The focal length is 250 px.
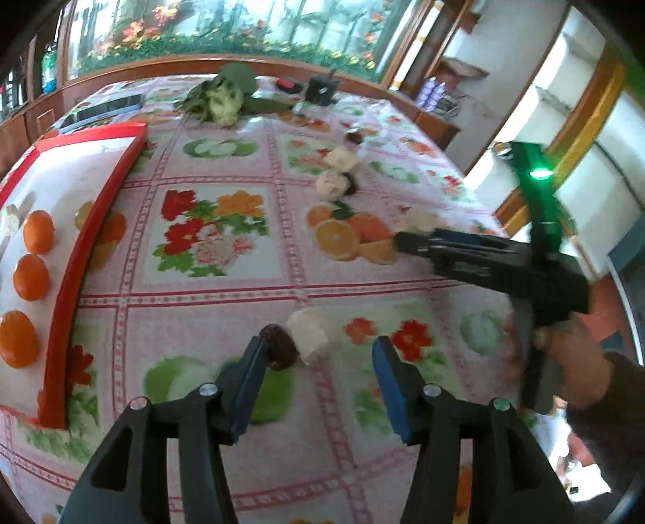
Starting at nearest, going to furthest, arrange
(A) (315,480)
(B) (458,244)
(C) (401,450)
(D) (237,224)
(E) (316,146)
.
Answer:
(A) (315,480) → (C) (401,450) → (B) (458,244) → (D) (237,224) → (E) (316,146)

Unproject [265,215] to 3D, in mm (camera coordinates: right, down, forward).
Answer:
(-44, -51, 196)

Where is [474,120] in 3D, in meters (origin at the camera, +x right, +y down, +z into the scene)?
(0.993, -1.007, 1.114)

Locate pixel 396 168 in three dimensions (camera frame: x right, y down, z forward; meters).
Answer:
(0.117, -0.165, 0.334)

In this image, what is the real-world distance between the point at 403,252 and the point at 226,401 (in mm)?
202

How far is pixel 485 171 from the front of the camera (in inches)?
41.93

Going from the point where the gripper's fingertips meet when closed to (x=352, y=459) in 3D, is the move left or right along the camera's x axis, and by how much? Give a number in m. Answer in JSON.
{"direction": "right", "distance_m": 0.019}

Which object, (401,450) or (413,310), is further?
(413,310)

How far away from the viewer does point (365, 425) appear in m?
0.127

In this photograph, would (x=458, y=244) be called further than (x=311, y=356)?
Yes

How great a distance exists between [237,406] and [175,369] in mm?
67

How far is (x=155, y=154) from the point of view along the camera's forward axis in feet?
0.655

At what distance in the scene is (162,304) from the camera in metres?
0.130

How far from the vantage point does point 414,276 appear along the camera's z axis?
0.213 meters

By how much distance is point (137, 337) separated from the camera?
4.45 inches

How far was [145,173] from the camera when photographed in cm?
18.1

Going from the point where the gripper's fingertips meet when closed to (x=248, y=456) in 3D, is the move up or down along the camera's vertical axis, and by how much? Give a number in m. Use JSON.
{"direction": "down", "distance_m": 0.058}

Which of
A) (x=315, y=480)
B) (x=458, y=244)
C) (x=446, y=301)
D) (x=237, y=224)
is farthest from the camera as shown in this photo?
(x=446, y=301)

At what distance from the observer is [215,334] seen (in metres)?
0.132

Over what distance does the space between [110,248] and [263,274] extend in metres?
0.121

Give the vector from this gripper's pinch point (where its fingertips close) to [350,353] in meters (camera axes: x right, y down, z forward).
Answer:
(0.020, 0.014, 0.022)

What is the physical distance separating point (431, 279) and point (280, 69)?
1.210 metres

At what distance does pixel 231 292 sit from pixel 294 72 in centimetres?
124.1

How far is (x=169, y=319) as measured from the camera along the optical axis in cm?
12.7

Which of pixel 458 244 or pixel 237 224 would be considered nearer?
pixel 458 244

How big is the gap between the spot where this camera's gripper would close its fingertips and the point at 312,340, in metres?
0.006

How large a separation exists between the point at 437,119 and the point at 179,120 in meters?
1.492
